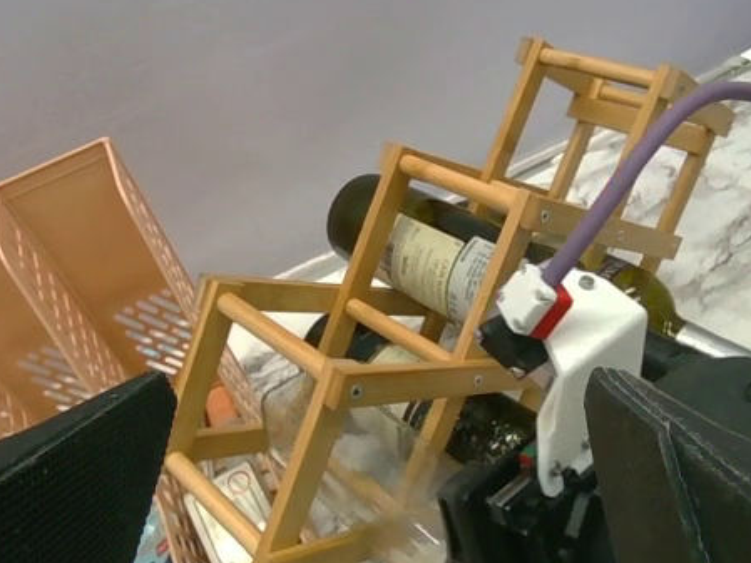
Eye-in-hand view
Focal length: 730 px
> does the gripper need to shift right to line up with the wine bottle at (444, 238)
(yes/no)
Yes
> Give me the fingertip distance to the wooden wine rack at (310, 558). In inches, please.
10.5 in
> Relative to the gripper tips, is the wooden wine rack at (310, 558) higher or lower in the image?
Lower
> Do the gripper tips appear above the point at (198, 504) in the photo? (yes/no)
Yes
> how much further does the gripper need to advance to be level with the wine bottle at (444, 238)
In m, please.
0.257 m
